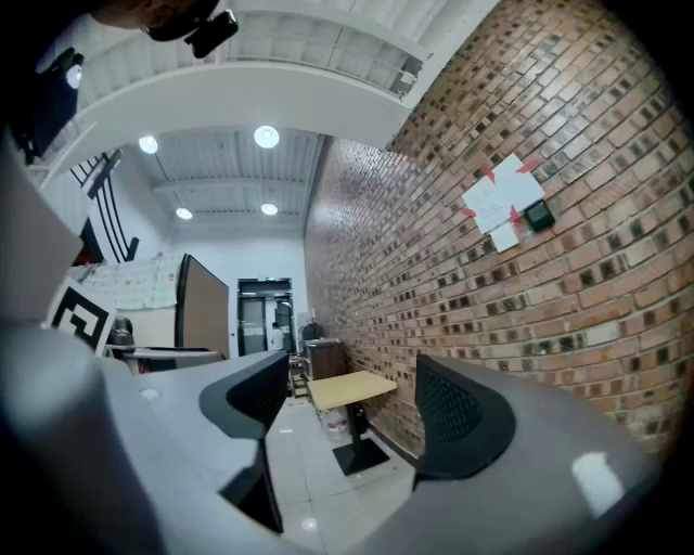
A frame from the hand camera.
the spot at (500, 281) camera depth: 0.5 m
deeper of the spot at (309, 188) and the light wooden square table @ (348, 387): The spot at (309, 188)
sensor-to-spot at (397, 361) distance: 1.1 m
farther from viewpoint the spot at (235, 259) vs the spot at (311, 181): The spot at (235, 259)
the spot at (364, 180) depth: 1.5 m
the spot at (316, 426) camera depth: 1.6 m
